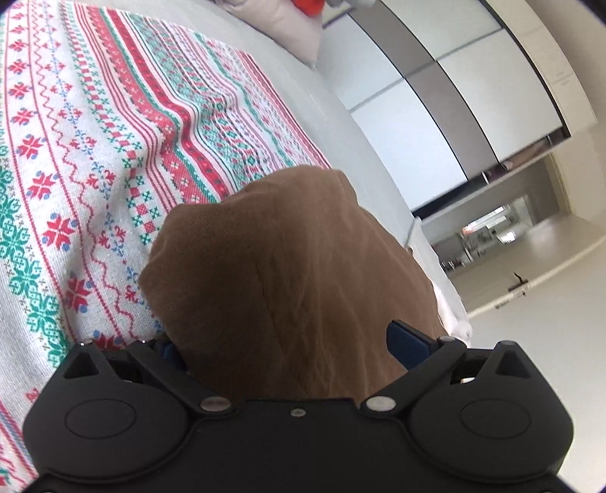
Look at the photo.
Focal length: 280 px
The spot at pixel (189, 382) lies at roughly 7 centimetres from the camera.
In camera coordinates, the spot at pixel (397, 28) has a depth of 149 centimetres.
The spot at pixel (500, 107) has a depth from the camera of 143 centimetres.
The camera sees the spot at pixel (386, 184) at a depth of 101 centimetres.
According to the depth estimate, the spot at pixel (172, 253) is 10 centimetres from the camera.
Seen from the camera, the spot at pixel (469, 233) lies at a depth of 381 centimetres.
